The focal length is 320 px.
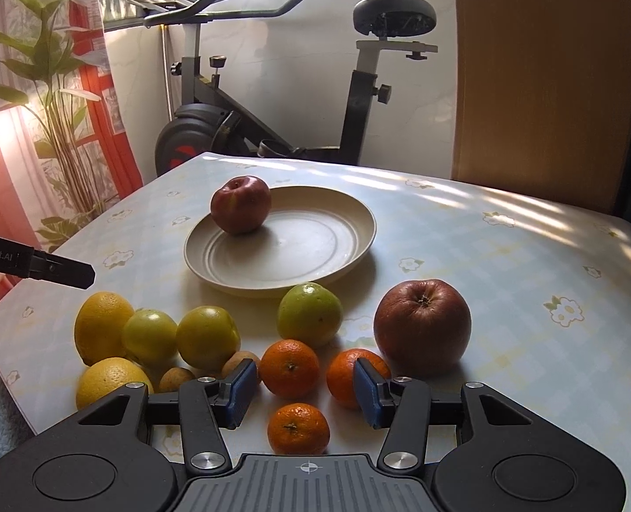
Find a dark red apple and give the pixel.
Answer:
(421, 326)

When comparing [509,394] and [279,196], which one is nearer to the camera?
[509,394]

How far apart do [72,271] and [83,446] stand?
0.180 m

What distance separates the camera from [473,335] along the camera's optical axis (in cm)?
23.2

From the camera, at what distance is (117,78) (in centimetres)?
98.9

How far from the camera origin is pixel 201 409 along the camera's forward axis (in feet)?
0.244

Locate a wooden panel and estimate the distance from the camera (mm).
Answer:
(539,91), 367 mm

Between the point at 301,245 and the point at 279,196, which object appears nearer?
the point at 301,245

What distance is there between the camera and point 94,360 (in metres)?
0.206

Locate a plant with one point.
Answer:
(57, 113)

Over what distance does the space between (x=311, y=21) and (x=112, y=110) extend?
72.2cm

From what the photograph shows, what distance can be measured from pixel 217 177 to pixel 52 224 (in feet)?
1.691

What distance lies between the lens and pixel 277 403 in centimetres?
20.0

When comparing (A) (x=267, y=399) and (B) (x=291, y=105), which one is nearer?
(A) (x=267, y=399)

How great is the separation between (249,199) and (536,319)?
304 millimetres

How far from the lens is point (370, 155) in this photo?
1.180m

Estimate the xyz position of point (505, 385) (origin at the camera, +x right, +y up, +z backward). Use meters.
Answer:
(0.136, -0.088, -0.191)

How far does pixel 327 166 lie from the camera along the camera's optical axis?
54.6 cm

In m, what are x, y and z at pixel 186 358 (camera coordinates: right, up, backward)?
(-0.091, -0.070, -0.209)

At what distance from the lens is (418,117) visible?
103.3 cm

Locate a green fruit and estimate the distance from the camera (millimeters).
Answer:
(311, 315), 215 millimeters
